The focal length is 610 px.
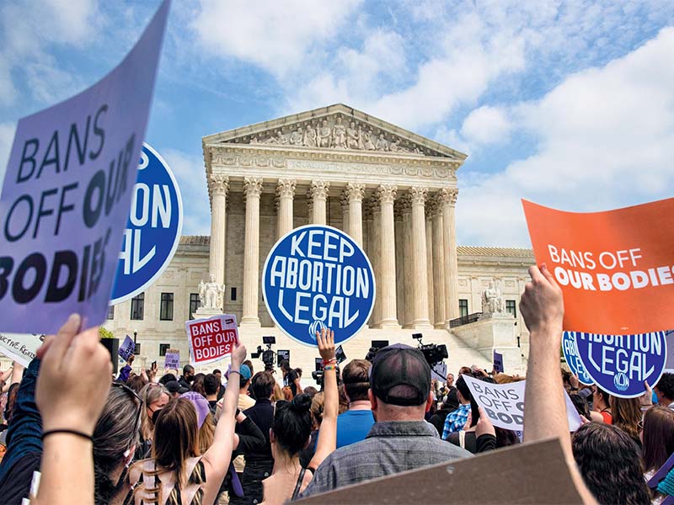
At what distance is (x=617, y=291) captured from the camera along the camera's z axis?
335 centimetres

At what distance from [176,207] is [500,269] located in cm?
4986

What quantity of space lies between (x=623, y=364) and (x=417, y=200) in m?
38.4

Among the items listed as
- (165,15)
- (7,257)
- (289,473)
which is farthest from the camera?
(289,473)

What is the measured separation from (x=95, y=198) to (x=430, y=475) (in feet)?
4.08

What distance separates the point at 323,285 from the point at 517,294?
49197 millimetres

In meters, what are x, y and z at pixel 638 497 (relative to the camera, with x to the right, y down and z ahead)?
(1.30, 1.06, 2.62)

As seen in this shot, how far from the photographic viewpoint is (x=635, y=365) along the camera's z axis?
589 centimetres

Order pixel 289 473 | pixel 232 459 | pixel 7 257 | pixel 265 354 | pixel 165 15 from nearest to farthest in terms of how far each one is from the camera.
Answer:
pixel 165 15 < pixel 7 257 < pixel 289 473 < pixel 232 459 < pixel 265 354

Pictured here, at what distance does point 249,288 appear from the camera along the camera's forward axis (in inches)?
1594

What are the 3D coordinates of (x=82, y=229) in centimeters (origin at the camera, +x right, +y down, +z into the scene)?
(-72, -7, 173)

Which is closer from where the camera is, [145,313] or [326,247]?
[326,247]

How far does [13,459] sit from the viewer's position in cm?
252

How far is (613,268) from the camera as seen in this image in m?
3.43

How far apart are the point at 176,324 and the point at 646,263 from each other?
45772mm

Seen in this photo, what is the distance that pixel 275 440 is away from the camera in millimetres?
4176

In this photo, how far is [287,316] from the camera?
620 cm

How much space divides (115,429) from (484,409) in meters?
3.14

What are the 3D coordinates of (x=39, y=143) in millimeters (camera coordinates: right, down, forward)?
(-1089, -399, 2225)

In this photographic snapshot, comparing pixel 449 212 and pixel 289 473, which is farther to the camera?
pixel 449 212

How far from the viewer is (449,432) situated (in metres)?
5.68

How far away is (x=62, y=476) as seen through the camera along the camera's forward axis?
4.49 feet

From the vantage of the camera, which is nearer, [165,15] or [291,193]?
[165,15]
